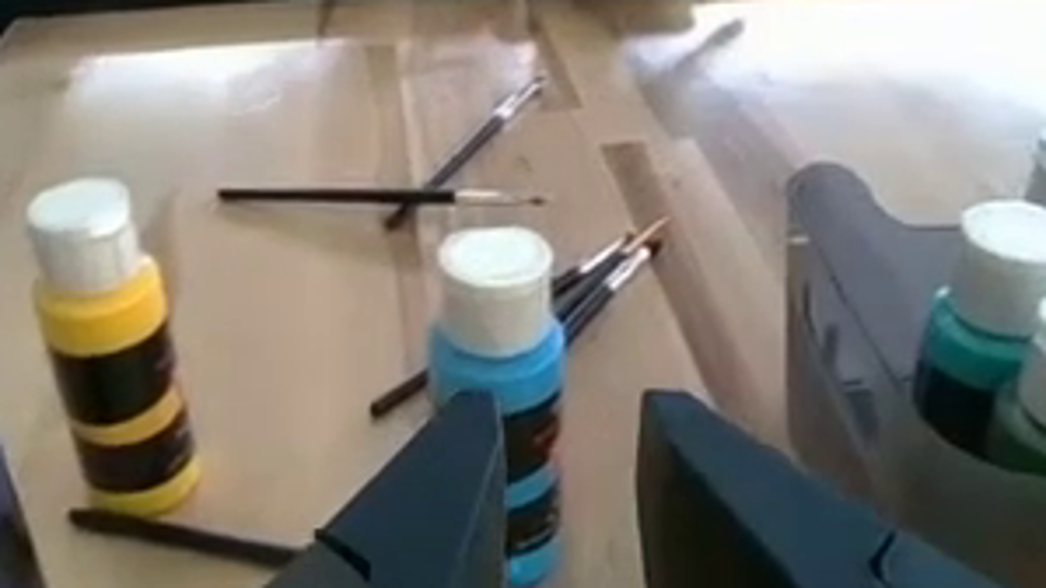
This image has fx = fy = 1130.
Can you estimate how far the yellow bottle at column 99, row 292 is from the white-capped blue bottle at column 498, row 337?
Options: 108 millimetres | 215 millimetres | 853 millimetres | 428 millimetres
108 millimetres
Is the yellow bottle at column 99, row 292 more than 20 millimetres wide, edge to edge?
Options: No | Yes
Yes
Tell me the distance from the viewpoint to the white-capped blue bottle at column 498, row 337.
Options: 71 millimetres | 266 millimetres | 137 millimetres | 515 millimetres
266 millimetres
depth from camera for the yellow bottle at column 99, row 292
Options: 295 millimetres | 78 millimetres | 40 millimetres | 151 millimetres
295 millimetres
